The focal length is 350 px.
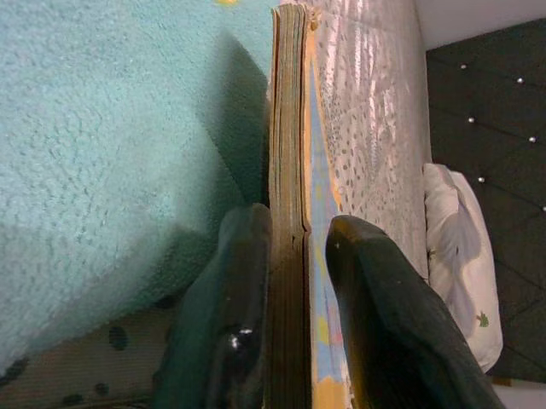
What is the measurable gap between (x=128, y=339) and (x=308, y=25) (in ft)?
0.415

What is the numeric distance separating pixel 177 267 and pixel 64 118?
0.164ft

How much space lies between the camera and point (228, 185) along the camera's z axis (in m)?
0.131

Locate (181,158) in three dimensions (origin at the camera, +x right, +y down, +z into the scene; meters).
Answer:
(-0.029, -0.013, 0.104)

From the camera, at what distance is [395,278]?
0.221 ft

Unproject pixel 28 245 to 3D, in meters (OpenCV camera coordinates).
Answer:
(-0.045, 0.008, 0.063)

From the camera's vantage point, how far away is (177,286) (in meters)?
0.102

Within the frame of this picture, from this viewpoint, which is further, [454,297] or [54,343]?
[454,297]

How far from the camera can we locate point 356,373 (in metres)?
0.074

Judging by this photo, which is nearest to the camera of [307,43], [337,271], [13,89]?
[13,89]

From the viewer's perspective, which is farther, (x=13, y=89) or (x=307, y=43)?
(x=307, y=43)

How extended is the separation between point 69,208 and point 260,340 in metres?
0.045

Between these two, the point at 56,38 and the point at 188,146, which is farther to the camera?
the point at 188,146

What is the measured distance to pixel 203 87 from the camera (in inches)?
4.78

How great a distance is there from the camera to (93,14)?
0.081 m

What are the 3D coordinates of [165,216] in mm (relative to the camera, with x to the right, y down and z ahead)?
(-31, 4, 95)

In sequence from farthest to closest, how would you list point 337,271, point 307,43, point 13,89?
point 307,43, point 337,271, point 13,89

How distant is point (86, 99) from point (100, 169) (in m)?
0.016

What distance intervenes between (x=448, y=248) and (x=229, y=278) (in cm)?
100.8

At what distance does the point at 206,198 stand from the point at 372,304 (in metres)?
0.070

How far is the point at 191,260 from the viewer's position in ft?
0.352

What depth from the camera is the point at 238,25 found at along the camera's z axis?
149mm

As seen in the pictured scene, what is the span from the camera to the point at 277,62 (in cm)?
13.1
